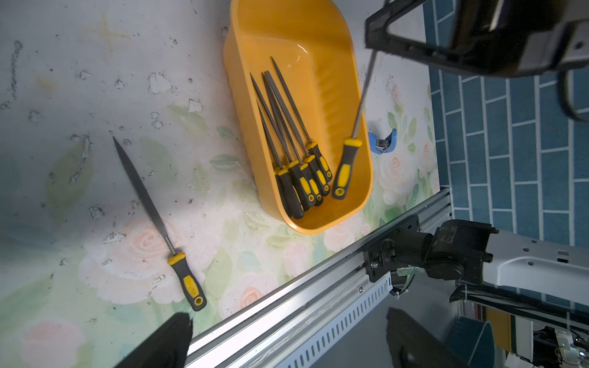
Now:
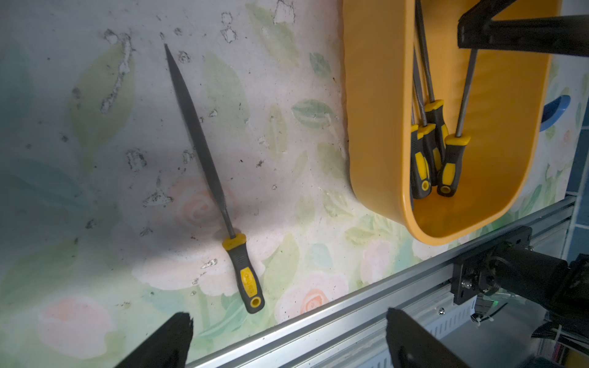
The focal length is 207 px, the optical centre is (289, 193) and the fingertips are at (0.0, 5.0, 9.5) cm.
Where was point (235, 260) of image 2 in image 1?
[178, 271]
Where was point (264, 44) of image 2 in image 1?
[183, 126]
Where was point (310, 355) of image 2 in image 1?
[256, 342]
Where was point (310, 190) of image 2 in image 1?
[232, 214]
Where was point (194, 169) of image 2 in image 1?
[140, 212]
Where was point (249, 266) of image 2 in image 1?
[191, 275]
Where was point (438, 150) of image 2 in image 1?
[321, 172]
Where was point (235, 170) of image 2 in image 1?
[172, 208]
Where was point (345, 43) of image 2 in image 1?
[239, 117]
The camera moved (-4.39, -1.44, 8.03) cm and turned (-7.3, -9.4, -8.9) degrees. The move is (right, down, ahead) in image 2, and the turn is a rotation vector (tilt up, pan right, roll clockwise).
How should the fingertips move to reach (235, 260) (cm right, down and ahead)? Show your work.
In image 1: (178, 271)
Lens distortion: small
With the camera's turn undone = (178, 271) rotated by (7.3, 9.4, 8.9) degrees = (214, 224)
Parallax in y = 224 - 260 = -36 px
Pixels from centre = 224 - 193 = 31 px
Depth = (focal length × move down - pixels from centre × move ahead) / parallax = (207 × (-1.44) - 31 × 8.03) / (-36) = (-298.08 - 248.93) / (-36) = -547.01 / (-36) = 15.2 cm
Right of the camera ≈ -4.0 cm
Down from the camera ≈ 4.6 cm
Offset = (right, down, depth) - fingertips = (-4.0, 4.6, 15.2) - (0.0, 5.0, 9.5) = (-4.0, -0.4, 5.7) cm
Between the fingers? no
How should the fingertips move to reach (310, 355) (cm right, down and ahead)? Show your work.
In image 1: (256, 342)
Lens distortion: small
With the camera's turn undone = (256, 342) rotated by (7.3, 9.4, 8.9) degrees = (273, 299)
Parallax in y = 299 - 355 = -56 px
Pixels from centre = 299 - 193 = 106 px
Depth = (focal length × move down - pixels from centre × move ahead) / parallax = (207 × (-1.44) - 106 × 8.03) / (-56) = (-298.08 - 851.18) / (-56) = -1149.26 / (-56) = 20.5 cm
Right of the camera ≈ 2.1 cm
Down from the camera ≈ 15.0 cm
Offset = (right, down, depth) - fingertips = (2.1, 15.0, 20.5) - (0.0, 5.0, 9.5) = (2.1, 10.0, 11.0) cm
Between the fingers? no
